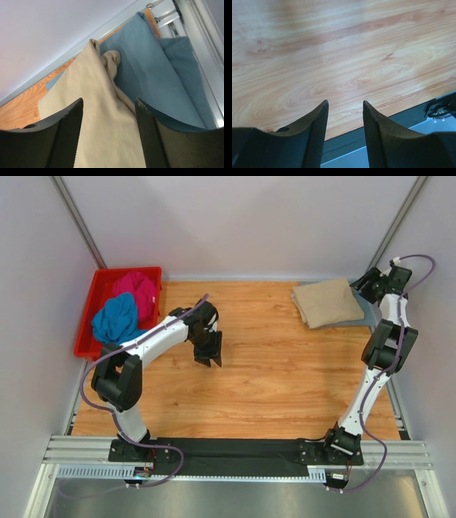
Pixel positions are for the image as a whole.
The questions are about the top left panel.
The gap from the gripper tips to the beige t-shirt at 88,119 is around 0.077 meters.
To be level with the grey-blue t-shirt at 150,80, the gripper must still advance 0.032 meters.
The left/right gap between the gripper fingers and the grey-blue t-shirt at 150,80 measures 0.052 meters right.
